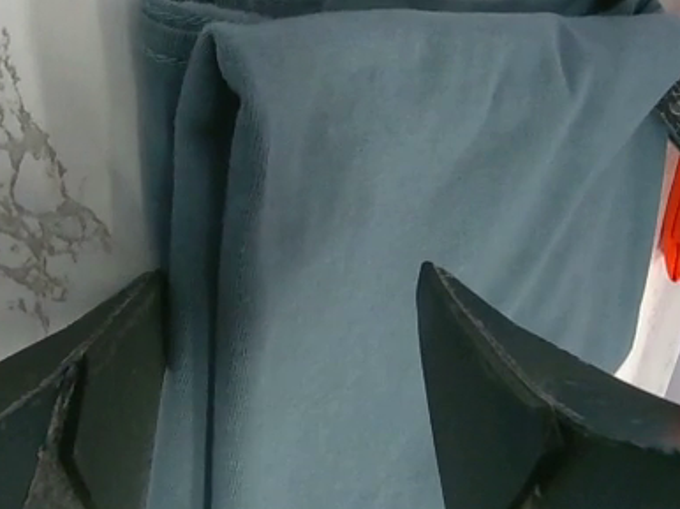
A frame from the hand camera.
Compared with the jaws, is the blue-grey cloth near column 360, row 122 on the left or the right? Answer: Right
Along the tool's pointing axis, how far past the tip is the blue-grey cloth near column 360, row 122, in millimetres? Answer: 28 mm
